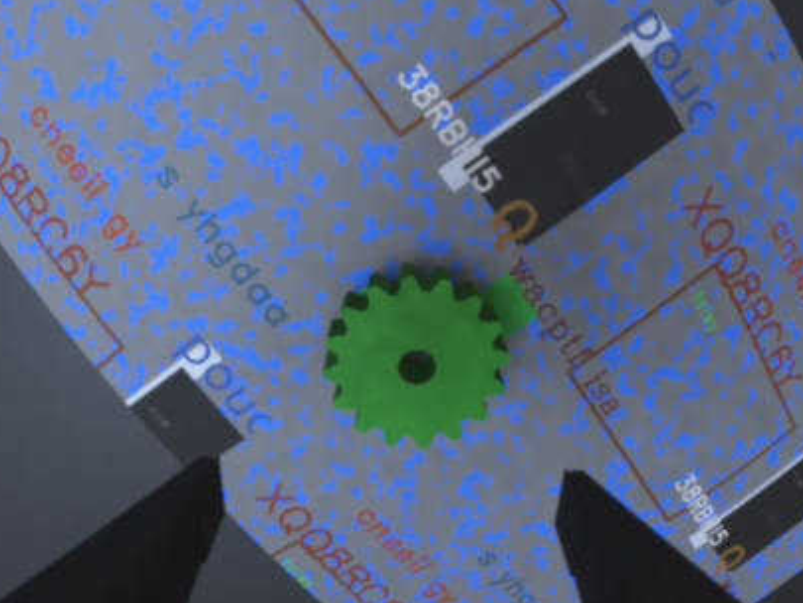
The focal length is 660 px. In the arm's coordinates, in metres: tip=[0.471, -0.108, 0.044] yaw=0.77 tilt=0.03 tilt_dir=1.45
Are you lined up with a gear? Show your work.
Gear: at (423, 383)
Where the gripper would land: (389, 372)
Offset right in the picture ≈ 0.009 m
Offset up in the picture ≈ -0.003 m
Picture right, in the arm's axes = (cos(yaw), sin(yaw)) = (cos(0.77), sin(0.77)) = (0.718, 0.696)
Picture up, in the arm's axes = (-sin(yaw), cos(yaw)) = (-0.696, 0.718)
Move = offset right · picture right + offset up · picture up = 0.009 · (0.718, 0.696) + (-0.003) · (-0.696, 0.718) = (0.009, 0.004) m
New position = tip + move = (0.471, -0.108) + (0.009, 0.004) = (0.480, -0.104) m
Distance to move = √(0.009² + 0.004²) = 0.010 m
Lined up (within 0.02 m)? 0.010 < 0.02, so yes
